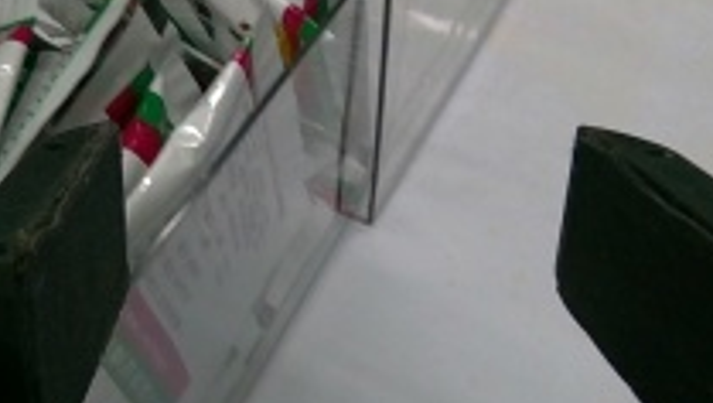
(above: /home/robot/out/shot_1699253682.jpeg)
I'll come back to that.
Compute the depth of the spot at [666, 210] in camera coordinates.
In camera coordinates, the spot at [666, 210] has a depth of 81 millimetres.
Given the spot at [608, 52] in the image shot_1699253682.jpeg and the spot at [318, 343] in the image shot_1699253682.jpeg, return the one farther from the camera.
Comparing the spot at [608, 52] in the image shot_1699253682.jpeg with the spot at [318, 343] in the image shot_1699253682.jpeg, the object at greater depth is the spot at [608, 52] in the image shot_1699253682.jpeg.
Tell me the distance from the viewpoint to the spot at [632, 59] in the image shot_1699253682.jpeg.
The distance between the lens and the spot at [632, 59] in the image shot_1699253682.jpeg is 319 millimetres.
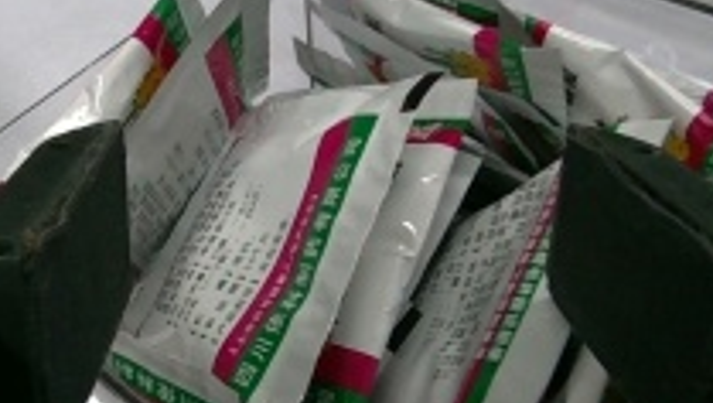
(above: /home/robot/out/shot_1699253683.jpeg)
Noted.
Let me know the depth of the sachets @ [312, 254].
In this image, the depth of the sachets @ [312, 254] is roughly 138 millimetres.
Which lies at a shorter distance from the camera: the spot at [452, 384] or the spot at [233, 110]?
Between the spot at [233, 110] and the spot at [452, 384], the nearer to the camera turns out to be the spot at [452, 384].
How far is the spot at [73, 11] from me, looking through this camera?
The camera sees the spot at [73, 11] at a depth of 357 millimetres.
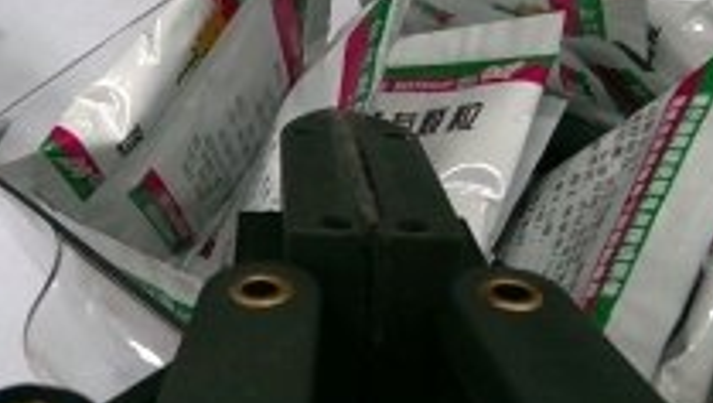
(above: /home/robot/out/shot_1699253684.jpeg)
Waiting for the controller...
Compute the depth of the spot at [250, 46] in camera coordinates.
The distance between the lens and the spot at [250, 46] is 158 millimetres.
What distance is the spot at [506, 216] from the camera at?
Seen from the camera, the spot at [506, 216] lies at a depth of 133 millimetres.
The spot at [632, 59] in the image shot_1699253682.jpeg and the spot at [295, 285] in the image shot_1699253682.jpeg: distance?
As the crow flies, the spot at [632, 59] in the image shot_1699253682.jpeg to the spot at [295, 285] in the image shot_1699253682.jpeg is 184 millimetres.
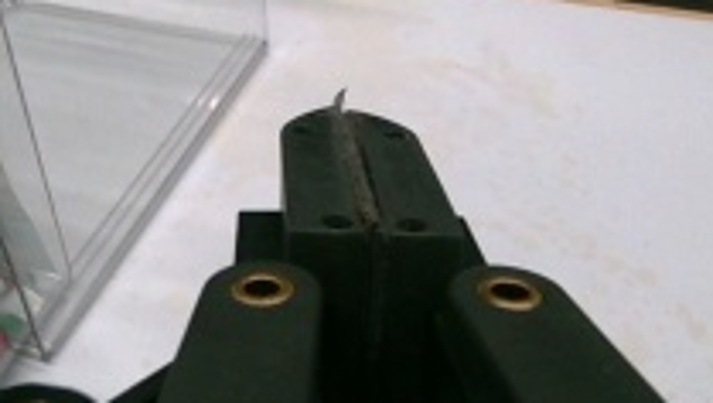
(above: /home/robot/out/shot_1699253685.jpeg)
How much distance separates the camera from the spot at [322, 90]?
From the viewpoint of this photo, the spot at [322, 90] is 324 millimetres away.
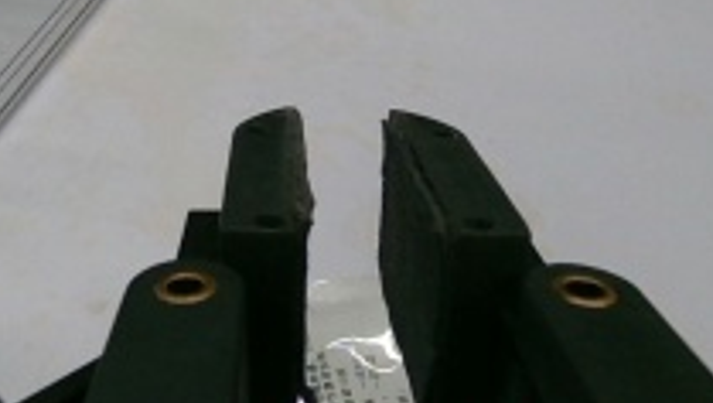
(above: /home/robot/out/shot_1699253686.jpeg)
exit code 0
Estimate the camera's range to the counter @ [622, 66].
The scene depth at the counter @ [622, 66] is 299 millimetres.
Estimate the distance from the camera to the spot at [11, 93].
The photo places the spot at [11, 93] at a depth of 250 millimetres.
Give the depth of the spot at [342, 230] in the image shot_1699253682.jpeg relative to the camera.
The spot at [342, 230] in the image shot_1699253682.jpeg lies at roughly 255 millimetres from the camera.
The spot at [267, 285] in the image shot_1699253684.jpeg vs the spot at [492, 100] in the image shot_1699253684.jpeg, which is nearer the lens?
Checking the spot at [267, 285] in the image shot_1699253684.jpeg against the spot at [492, 100] in the image shot_1699253684.jpeg, the one with less depth is the spot at [267, 285] in the image shot_1699253684.jpeg.
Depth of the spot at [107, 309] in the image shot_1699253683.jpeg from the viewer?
The camera sees the spot at [107, 309] in the image shot_1699253683.jpeg at a depth of 89 millimetres.
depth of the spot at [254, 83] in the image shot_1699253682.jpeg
The camera sees the spot at [254, 83] in the image shot_1699253682.jpeg at a depth of 148 millimetres.
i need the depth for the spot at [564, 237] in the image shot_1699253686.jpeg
From the lens, the spot at [564, 237] in the image shot_1699253686.jpeg is about 233 millimetres away.
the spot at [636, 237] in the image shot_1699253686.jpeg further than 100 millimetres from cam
Yep.
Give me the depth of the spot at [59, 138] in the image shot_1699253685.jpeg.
The range from the camera to the spot at [59, 138] in the image shot_1699253685.jpeg is 194 millimetres.
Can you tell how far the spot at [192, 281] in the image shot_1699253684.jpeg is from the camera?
Relative to the camera, the spot at [192, 281] in the image shot_1699253684.jpeg sits at a depth of 136 millimetres.
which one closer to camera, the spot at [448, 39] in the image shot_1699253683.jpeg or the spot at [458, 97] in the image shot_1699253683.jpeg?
In the depth comparison of the spot at [448, 39] in the image shot_1699253683.jpeg and the spot at [458, 97] in the image shot_1699253683.jpeg, the closer one is the spot at [458, 97] in the image shot_1699253683.jpeg.
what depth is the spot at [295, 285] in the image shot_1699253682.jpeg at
The photo places the spot at [295, 285] in the image shot_1699253682.jpeg at a depth of 225 millimetres.
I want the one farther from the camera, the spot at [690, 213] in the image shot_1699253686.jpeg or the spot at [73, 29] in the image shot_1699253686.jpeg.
For the spot at [690, 213] in the image shot_1699253686.jpeg versus the spot at [73, 29] in the image shot_1699253686.jpeg, the deeper object is the spot at [73, 29] in the image shot_1699253686.jpeg.
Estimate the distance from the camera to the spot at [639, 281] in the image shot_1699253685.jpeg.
The range from the camera to the spot at [639, 281] in the image shot_1699253685.jpeg is 253 millimetres.
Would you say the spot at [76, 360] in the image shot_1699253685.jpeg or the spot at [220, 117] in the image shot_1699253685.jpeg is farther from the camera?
Looking at the spot at [76, 360] in the image shot_1699253685.jpeg and the spot at [220, 117] in the image shot_1699253685.jpeg, the one further back is the spot at [220, 117] in the image shot_1699253685.jpeg.
